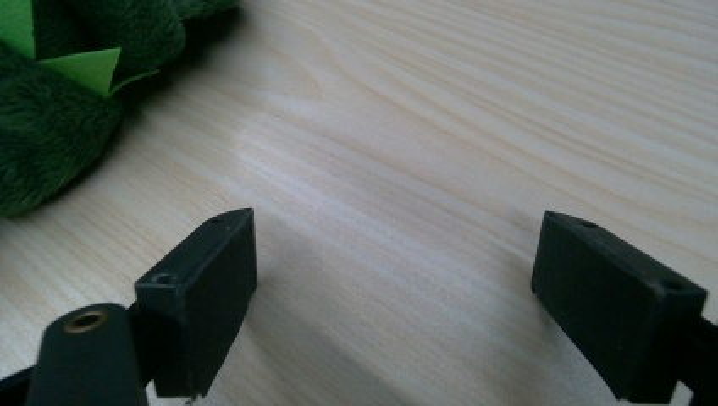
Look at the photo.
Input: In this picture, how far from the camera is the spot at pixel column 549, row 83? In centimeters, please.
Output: 14.2cm.
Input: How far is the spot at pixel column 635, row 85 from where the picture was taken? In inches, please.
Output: About 5.6in from the camera.
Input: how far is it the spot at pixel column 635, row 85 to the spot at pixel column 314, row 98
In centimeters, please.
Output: Straight line: 12.4cm.
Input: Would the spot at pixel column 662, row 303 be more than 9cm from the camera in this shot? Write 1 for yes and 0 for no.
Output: 0
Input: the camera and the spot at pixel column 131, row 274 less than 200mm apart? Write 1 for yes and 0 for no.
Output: 1
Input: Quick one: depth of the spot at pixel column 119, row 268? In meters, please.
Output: Approximately 0.106m.
